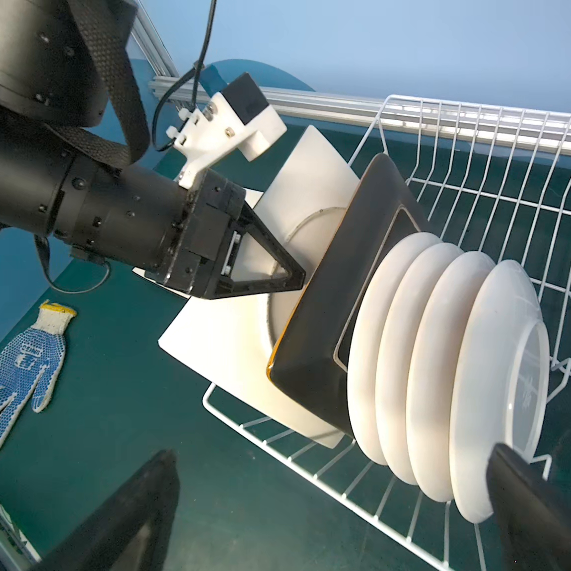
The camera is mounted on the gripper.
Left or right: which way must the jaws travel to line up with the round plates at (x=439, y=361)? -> right
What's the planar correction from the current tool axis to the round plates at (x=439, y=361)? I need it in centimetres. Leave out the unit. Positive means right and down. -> (7.9, 6.3)
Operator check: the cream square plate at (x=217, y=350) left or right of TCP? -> left
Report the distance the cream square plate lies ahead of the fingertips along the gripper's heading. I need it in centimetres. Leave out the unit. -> 12.9
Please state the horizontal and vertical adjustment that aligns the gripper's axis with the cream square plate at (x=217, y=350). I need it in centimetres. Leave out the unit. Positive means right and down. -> (-7.5, 6.7)
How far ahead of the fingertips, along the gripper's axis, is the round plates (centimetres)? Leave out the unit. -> 11.2
